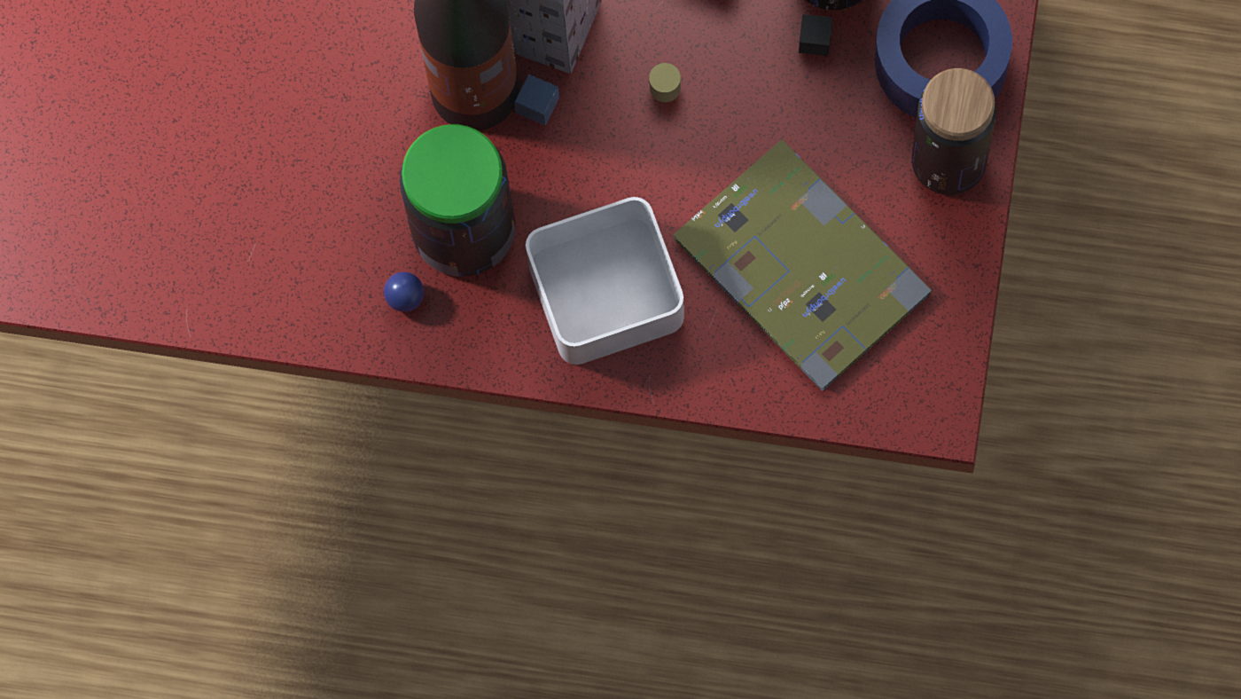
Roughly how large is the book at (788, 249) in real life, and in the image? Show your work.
Real size ≈ 18.4 cm
Edges: (727, 187), (877, 341)
Size in the image = √((877 - 727)² + (341 - 187)²) = 215 px
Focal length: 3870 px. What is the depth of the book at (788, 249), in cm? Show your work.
Distance from the camera = focal length × real size / size in the image = 3870 × 18.4 / 215 = 331.2 cm
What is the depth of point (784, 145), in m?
3.288
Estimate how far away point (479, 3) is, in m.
3.102
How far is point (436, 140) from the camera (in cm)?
315.0
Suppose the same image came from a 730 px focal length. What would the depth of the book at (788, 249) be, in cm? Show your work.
Distance from the camera = focal length × real size / size in the image = 730 × 18.4 / 215 = 62.5 cm
